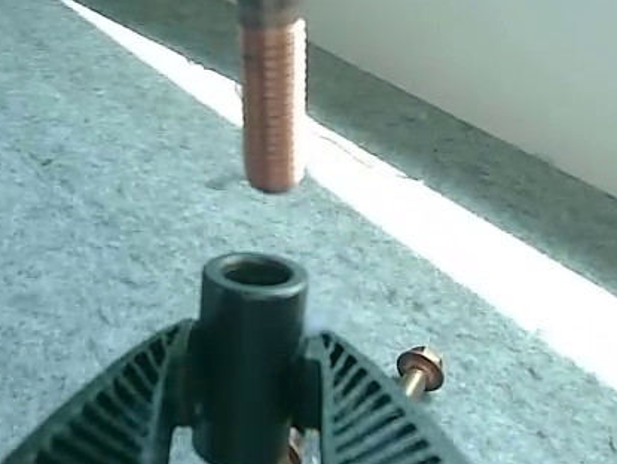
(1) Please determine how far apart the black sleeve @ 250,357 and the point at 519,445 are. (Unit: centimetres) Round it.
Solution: 20 cm.
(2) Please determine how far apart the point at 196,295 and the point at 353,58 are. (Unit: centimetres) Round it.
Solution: 33 cm.
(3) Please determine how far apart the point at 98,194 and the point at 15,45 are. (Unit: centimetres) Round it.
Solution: 19 cm.
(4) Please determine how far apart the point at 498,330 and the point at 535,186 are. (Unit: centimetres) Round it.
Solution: 16 cm.
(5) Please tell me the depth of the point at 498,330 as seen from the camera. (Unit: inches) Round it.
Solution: 13 in.
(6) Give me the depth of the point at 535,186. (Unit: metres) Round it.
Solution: 0.46 m.
